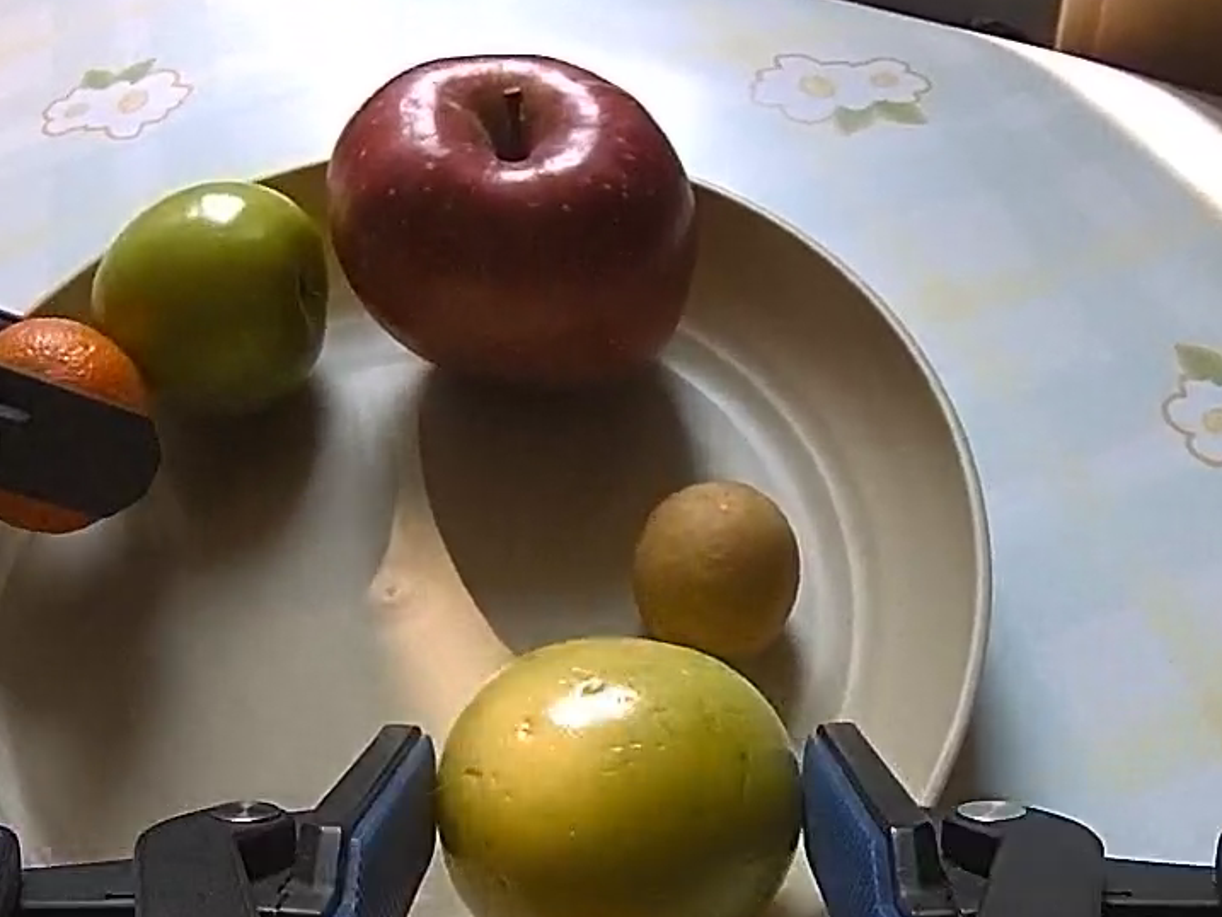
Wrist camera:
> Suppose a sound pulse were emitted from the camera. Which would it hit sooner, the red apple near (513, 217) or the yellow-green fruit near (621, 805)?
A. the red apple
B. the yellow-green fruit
B. the yellow-green fruit
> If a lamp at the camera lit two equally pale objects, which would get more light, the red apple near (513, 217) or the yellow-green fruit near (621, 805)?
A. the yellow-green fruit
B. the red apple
A. the yellow-green fruit
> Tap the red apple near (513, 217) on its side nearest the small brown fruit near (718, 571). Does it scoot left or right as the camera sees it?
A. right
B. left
B. left
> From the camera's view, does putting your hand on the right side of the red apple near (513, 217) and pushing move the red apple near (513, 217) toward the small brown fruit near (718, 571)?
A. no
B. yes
A. no
